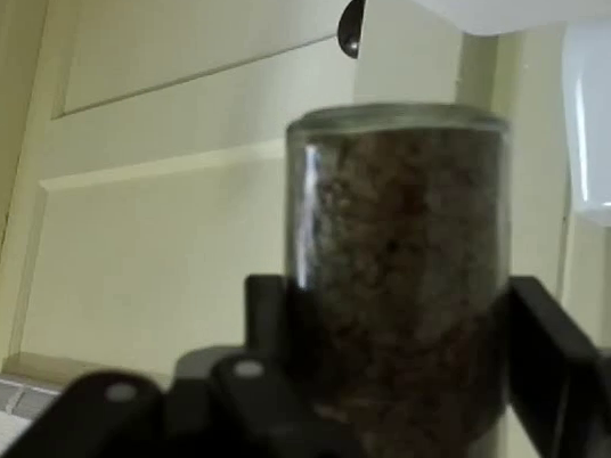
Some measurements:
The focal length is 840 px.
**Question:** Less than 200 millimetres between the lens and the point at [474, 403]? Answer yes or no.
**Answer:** Yes

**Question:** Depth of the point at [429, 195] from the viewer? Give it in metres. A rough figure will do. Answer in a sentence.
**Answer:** Along the camera's viewing axis, the point at [429, 195] is 0.15 metres out.

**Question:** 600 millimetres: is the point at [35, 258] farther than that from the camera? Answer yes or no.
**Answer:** Yes

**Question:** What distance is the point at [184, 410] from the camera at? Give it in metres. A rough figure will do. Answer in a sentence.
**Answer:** Measured from the camera, the point at [184, 410] is 0.12 metres away.

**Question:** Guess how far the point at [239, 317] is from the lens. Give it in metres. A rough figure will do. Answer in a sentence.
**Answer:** The camera is separated from the point at [239, 317] by 0.81 metres.

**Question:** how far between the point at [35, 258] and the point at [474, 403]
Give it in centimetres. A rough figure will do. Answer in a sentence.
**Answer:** Going straight from the point at [35, 258] to the point at [474, 403] covers 112 centimetres.

